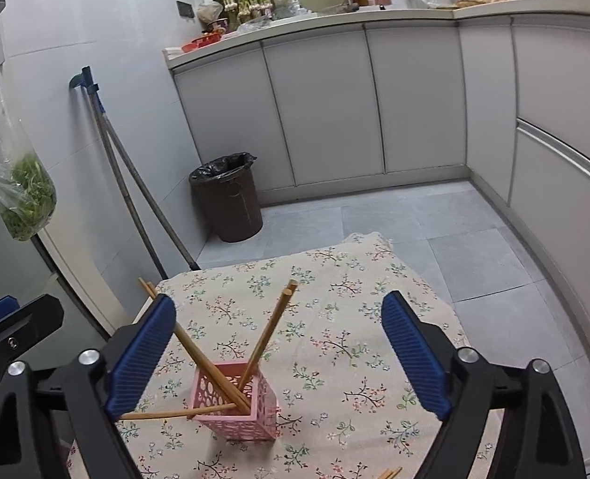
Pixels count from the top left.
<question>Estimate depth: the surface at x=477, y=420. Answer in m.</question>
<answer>0.050</answer>
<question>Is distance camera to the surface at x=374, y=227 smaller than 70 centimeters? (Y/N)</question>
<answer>N</answer>
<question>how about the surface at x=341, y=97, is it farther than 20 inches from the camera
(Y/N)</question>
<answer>Y</answer>
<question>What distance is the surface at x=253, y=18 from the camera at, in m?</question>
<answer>1.277</answer>
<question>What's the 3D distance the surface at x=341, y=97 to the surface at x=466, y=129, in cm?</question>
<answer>58.1</answer>
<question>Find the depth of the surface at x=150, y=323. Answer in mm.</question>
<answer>89</answer>
